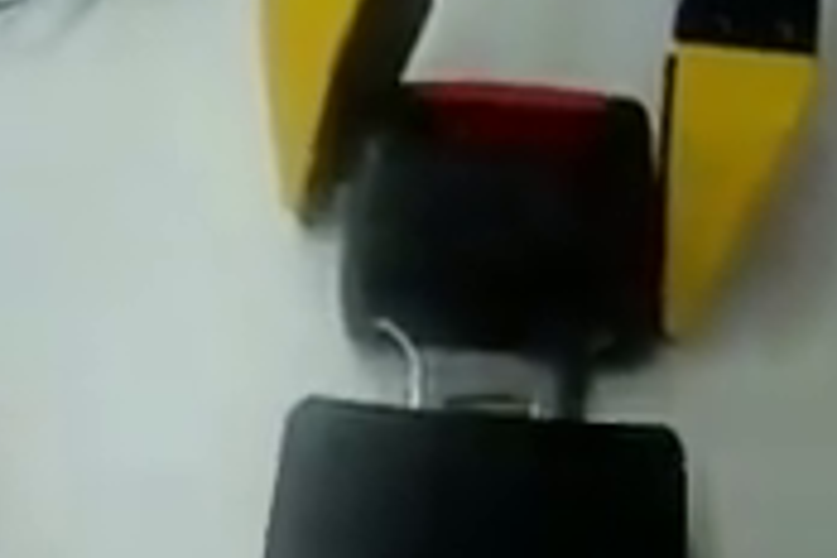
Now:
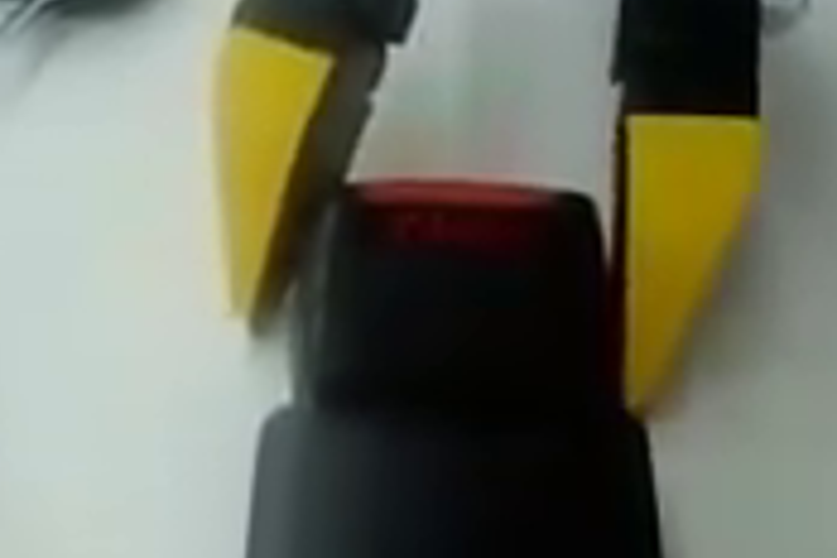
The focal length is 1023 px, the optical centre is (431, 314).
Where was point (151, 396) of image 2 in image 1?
[178, 389]
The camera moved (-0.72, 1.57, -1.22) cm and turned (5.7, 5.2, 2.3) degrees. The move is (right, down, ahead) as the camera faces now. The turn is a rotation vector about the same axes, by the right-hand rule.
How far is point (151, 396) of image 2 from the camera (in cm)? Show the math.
Match in image 1: (178, 389)
Lens distortion: too large to triangulate
Depth ≈ 16.6 cm
